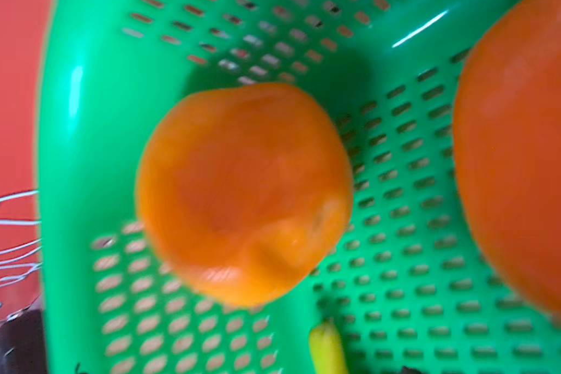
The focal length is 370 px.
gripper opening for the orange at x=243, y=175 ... 0.068 m.
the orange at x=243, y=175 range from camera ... 0.110 m.
